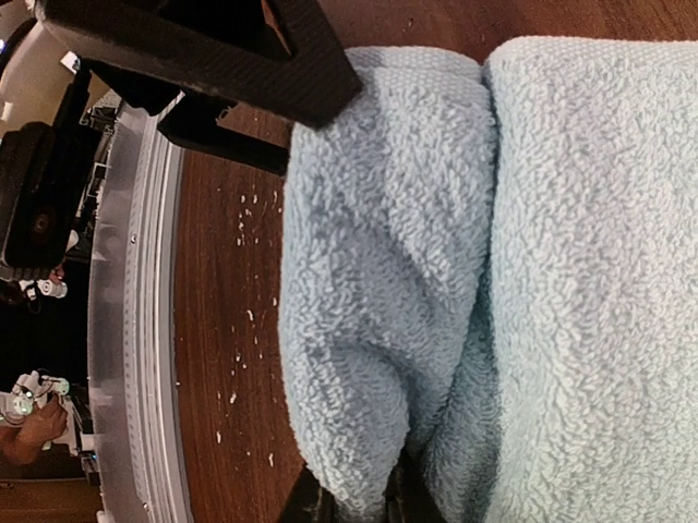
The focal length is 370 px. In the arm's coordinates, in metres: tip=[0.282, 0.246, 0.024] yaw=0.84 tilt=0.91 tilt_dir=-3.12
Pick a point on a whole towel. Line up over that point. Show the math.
Whole towel: at (594, 231)
Going straight down, the gripper lands at: (397, 442)
Offset right in the picture ≈ 0.063 m
Offset up in the picture ≈ 0.051 m
Picture right, in the arm's axes = (cos(yaw), sin(yaw)) = (cos(0.84), sin(0.84)) = (0.667, 0.745)
Picture up, in the arm's axes = (-sin(yaw), cos(yaw)) = (-0.745, 0.667)
Move = offset right * picture right + offset up * picture up = 0.063 * (0.667, 0.745) + 0.051 * (-0.745, 0.667) = (0.004, 0.081) m
Goal = tip + move = (0.282, 0.246) + (0.004, 0.081) = (0.286, 0.327) m
Length of the move = sqrt(0.004^2 + 0.081^2) = 0.081 m
Lined up already (within 0.02 m)? 0.081 >= 0.02, so no
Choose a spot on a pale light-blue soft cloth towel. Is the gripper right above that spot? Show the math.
Pale light-blue soft cloth towel: at (398, 348)
Going straight down, the gripper lands at: (397, 442)
Offset right in the picture ≈ 0.022 m
Offset up in the picture ≈ 0.032 m
Picture right, in the arm's axes = (cos(yaw), sin(yaw)) = (cos(0.84), sin(0.84)) = (0.667, 0.745)
Picture up, in the arm's axes = (-sin(yaw), cos(yaw)) = (-0.745, 0.667)
Move = offset right * picture right + offset up * picture up = 0.022 * (0.667, 0.745) + 0.032 * (-0.745, 0.667) = (-0.009, 0.038) m
Goal = tip + move = (0.282, 0.246) + (-0.009, 0.038) = (0.273, 0.284) m
Length of the move = sqrt((-0.009)^2 + 0.038^2) = 0.039 m
Lined up (within 0.02 m)? 0.039 >= 0.02, so no
